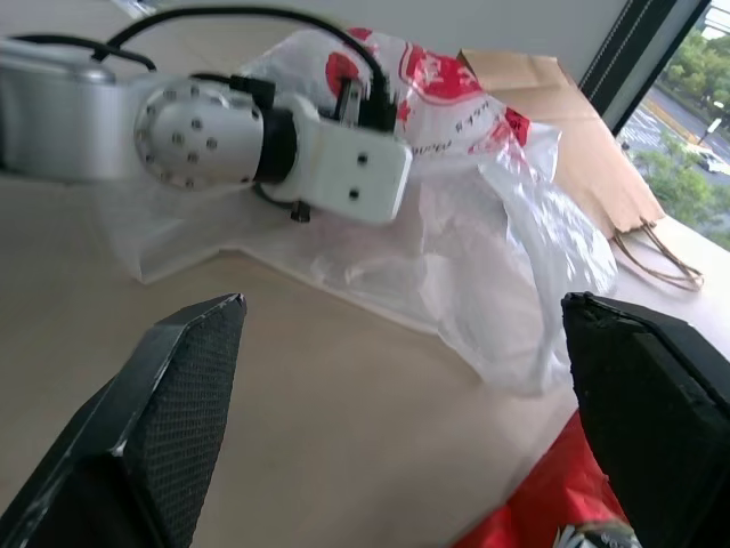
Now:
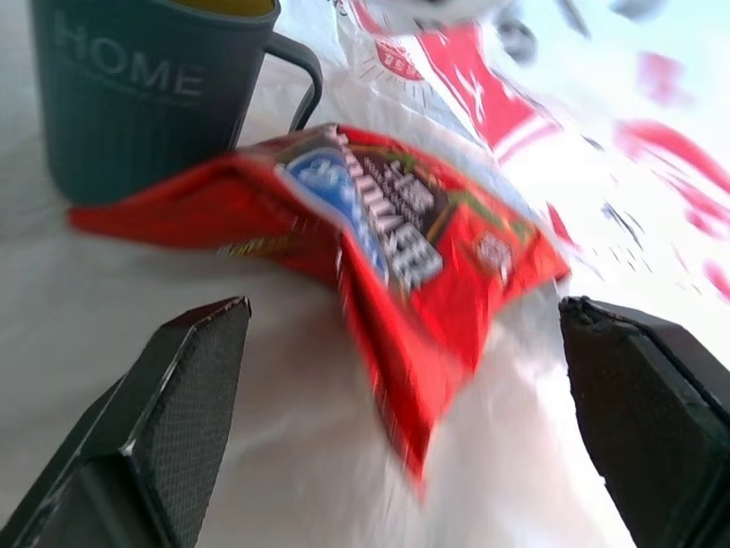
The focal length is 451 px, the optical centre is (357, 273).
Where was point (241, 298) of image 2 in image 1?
on the gripper
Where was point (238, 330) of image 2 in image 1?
on the gripper
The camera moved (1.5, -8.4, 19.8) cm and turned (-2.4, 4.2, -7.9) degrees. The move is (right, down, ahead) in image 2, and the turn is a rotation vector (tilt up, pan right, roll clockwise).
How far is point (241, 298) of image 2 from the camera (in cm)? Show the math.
In image 1: it moves with the camera, so can't triangulate
Depth by eye ≈ 9.8 cm
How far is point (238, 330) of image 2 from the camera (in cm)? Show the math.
In image 1: it moves with the camera, so can't triangulate
Depth by eye ≈ 9.7 cm
